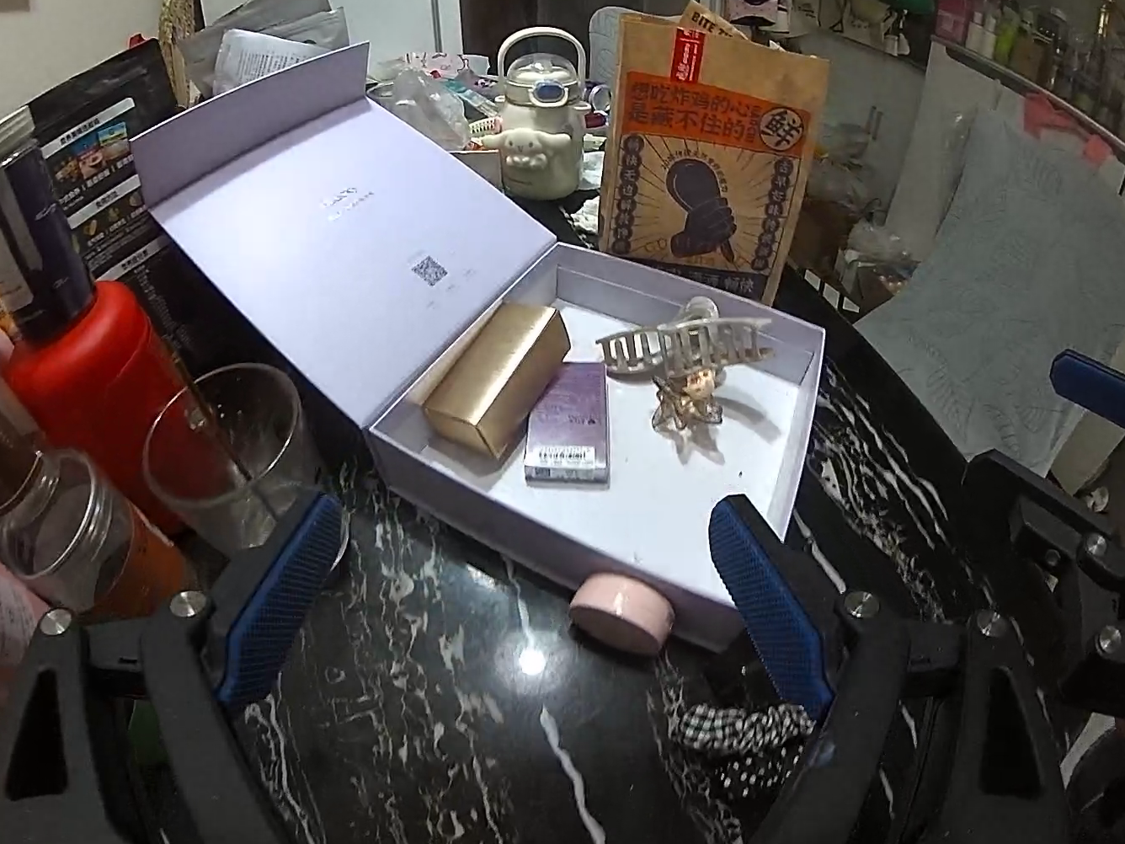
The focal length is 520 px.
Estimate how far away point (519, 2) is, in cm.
316.5
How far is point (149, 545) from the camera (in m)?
0.21
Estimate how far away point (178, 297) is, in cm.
31.4
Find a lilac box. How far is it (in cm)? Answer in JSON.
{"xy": [365, 253], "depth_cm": 32.4}
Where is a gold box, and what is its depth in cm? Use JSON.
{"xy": [482, 405], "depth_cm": 29.5}
